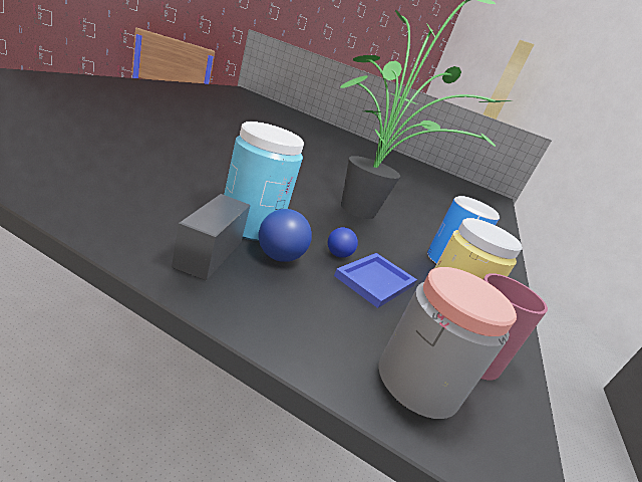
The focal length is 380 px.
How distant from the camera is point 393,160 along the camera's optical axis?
124.6 centimetres

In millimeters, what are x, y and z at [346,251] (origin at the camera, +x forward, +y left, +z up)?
(524, -35, -15)

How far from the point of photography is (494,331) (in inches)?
11.44

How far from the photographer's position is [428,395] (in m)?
0.319

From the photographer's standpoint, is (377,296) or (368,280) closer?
(377,296)

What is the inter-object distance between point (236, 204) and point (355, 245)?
0.174 metres

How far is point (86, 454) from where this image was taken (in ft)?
3.209

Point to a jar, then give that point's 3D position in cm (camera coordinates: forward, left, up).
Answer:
[263,171], at (45.9, 7.0, 8.4)

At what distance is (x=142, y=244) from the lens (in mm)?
428

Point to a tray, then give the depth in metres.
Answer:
[375, 279], 0.516 metres

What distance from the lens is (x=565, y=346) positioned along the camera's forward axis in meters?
2.236

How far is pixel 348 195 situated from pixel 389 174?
0.271 feet

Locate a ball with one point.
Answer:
(342, 242)

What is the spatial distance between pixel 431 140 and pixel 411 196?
499 millimetres

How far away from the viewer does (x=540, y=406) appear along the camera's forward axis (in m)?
0.398

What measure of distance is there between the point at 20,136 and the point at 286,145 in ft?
1.389

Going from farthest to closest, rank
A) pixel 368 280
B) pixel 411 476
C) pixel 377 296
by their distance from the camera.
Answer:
1. pixel 368 280
2. pixel 377 296
3. pixel 411 476

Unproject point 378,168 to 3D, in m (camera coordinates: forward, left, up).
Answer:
(0.697, -0.106, 0.133)

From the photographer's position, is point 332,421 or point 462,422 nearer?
point 332,421

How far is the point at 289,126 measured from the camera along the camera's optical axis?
1.204 meters
